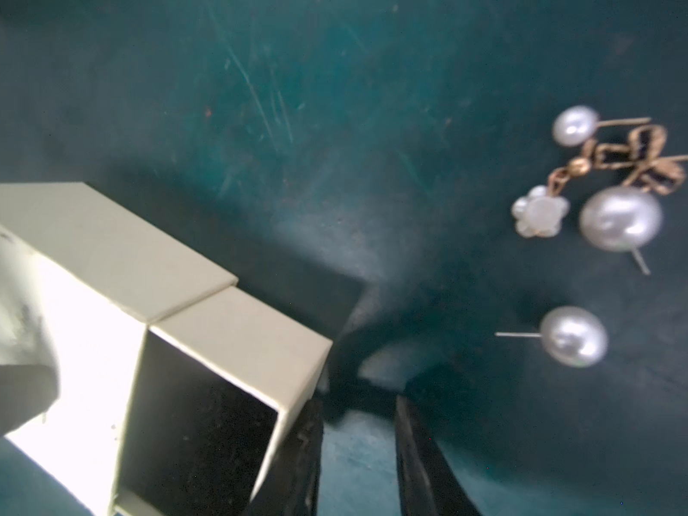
Query: is the gripper left of the single pearl stud? Answer yes or no.
Result: yes
Query: Should the robot shift its gripper right or left to close the space between the gripper and the earrings?
Result: right
Query: relative to the earrings, is the single pearl stud down or up in the photo
Result: down
